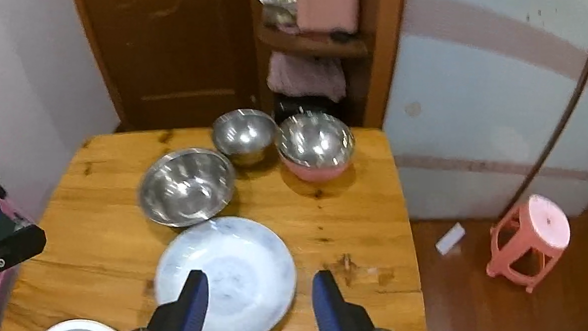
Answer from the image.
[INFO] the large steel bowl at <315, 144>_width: 4.6in
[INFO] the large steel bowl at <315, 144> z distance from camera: 19.4in
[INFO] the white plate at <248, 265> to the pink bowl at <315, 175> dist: 6.4in
